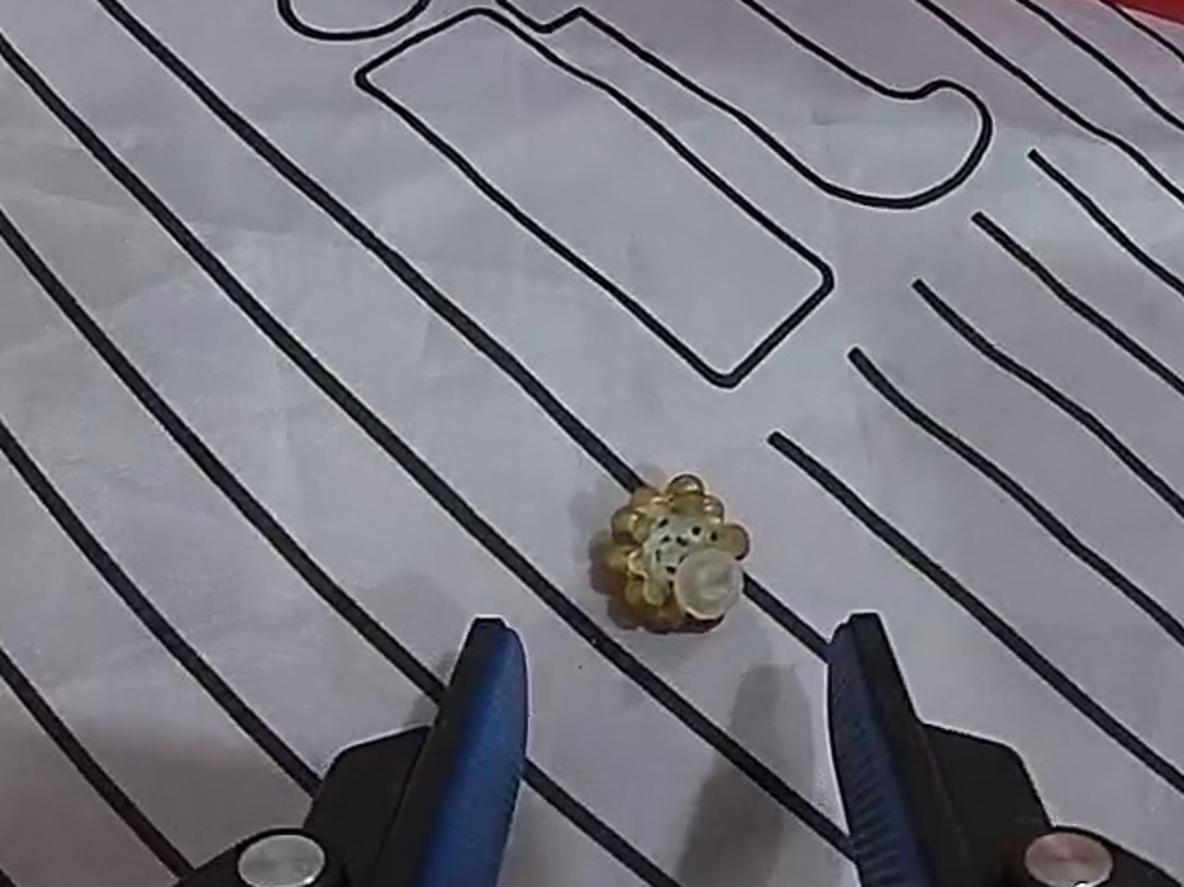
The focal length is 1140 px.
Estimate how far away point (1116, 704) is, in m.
0.145
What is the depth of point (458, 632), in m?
0.133
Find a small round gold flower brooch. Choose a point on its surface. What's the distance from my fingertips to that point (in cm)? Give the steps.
Where the fingertips would meet: at (669, 647), depth ≈ 13.1 cm
Small round gold flower brooch: at (667, 578), depth ≈ 13.8 cm
Forward = object depth - fingertip depth = 13.8 - 13.1 = 0.7 cm
Right of the fingertips ≈ 0.0 cm
Down from the fingertips ≈ -0.7 cm
Distance = sqrt(forward^2 + right^2 + down^2) = sqrt(0.7^2 + 0.0^2 + (-0.7)^2) = 1.0 cm
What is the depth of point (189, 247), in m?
0.150
